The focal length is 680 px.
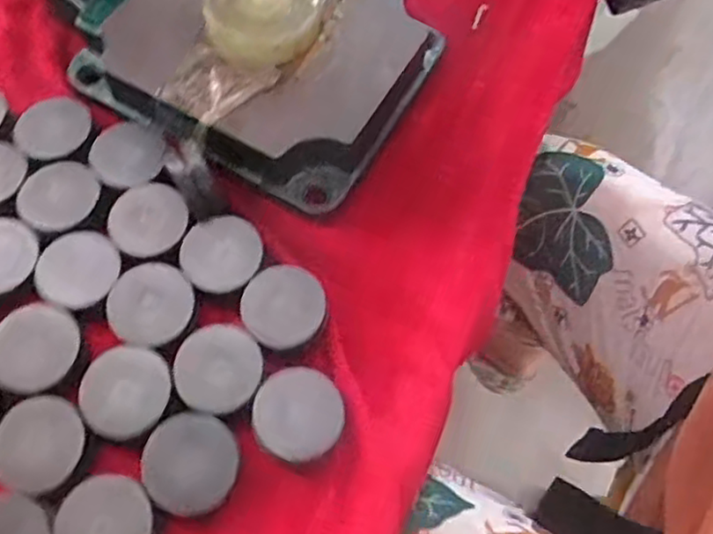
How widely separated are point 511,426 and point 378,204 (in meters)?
0.83

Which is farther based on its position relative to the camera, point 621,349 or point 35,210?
point 621,349

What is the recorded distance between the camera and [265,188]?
290 mm

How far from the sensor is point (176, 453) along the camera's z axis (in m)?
0.24

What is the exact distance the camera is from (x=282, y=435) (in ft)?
0.80

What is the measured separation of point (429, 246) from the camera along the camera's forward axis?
29.5cm

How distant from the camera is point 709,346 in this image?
431 mm

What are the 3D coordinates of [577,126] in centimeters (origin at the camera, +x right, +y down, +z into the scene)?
(24.9, -16.0, 76.9)

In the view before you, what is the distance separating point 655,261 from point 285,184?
0.27 metres

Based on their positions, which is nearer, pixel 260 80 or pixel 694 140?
pixel 260 80

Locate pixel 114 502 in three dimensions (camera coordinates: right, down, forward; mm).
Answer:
(-82, 80, 232)

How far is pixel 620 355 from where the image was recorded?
0.47m

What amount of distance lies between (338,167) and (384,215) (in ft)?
0.09

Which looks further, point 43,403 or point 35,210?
point 35,210

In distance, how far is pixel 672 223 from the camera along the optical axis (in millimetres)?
445

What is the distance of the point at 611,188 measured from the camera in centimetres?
45.6

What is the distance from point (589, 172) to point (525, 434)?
66.9 cm

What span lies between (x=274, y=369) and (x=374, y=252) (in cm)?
6.7

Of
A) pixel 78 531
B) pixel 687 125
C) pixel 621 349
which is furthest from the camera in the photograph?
pixel 687 125

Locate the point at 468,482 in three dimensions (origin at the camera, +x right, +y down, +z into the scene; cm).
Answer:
(6.9, 13.3, 42.7)

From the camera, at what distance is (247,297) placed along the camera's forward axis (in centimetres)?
26.2

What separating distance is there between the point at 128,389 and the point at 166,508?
0.04m

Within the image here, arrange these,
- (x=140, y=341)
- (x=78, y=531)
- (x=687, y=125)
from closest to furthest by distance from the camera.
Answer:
1. (x=78, y=531)
2. (x=140, y=341)
3. (x=687, y=125)
